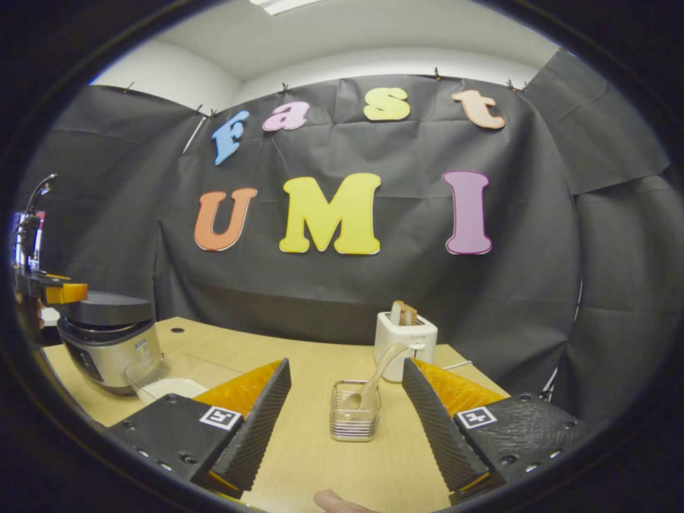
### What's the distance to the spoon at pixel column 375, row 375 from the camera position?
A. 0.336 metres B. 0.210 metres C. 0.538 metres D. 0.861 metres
A

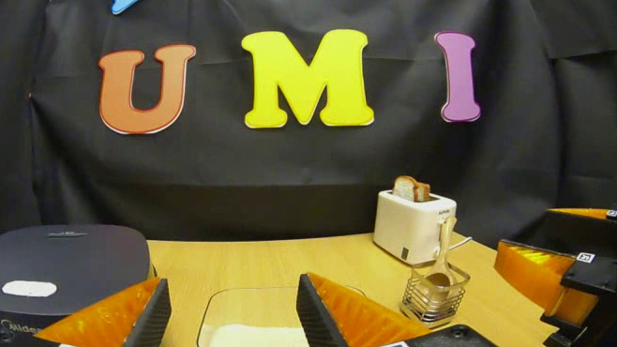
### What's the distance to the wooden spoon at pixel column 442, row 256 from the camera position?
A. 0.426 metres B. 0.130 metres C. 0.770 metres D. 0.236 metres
A

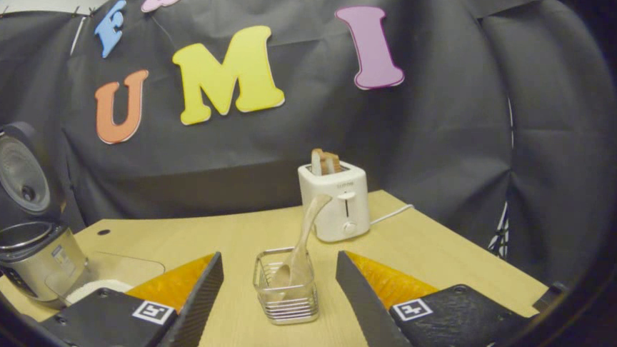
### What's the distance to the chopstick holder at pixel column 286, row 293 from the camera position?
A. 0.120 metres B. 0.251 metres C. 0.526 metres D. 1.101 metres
B

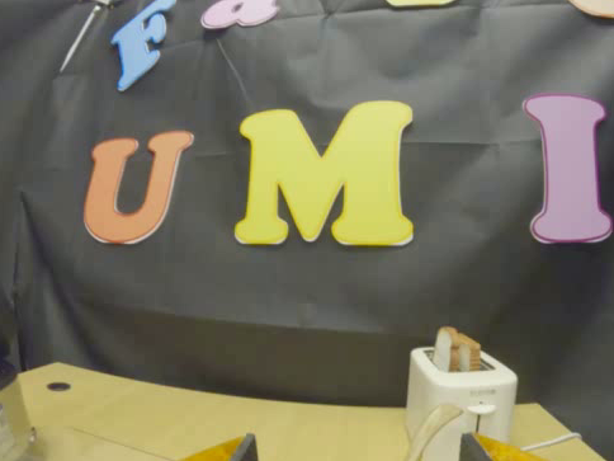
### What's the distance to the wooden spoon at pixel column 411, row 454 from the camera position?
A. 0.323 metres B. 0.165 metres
A

